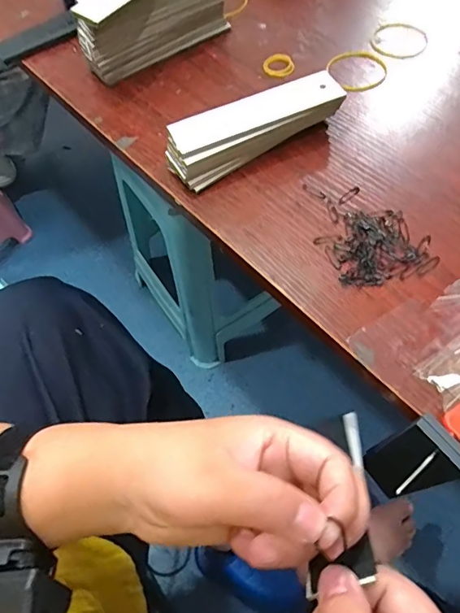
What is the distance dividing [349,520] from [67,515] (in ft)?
0.449

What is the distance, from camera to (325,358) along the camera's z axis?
104.1 centimetres

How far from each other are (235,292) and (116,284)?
0.436 meters

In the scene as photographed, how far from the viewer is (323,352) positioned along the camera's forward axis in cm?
104.6

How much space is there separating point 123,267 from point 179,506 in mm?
1063

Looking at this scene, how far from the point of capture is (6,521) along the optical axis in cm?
23.3

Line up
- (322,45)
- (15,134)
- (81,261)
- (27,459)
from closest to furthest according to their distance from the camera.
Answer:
(27,459)
(322,45)
(15,134)
(81,261)

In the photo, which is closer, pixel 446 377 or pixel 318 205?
pixel 446 377

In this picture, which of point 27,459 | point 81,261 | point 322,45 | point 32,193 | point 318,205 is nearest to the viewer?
point 27,459

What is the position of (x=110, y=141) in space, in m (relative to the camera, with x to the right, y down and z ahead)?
(-0.095, -0.131, 0.378)

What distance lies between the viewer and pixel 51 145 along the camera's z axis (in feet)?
4.633

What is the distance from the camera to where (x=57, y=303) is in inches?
16.50

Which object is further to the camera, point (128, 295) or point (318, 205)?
point (128, 295)

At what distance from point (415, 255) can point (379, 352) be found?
72mm

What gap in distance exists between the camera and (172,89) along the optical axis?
0.398 meters

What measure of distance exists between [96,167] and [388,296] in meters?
1.277

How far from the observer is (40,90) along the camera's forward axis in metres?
1.003

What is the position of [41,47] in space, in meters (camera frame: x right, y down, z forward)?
(-0.175, -0.241, 0.443)

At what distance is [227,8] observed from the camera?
1.462 ft

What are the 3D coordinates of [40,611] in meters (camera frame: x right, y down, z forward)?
(-0.087, 0.139, 0.217)

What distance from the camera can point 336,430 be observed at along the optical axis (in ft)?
1.020

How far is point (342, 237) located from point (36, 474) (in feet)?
0.734

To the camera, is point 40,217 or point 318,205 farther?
point 40,217
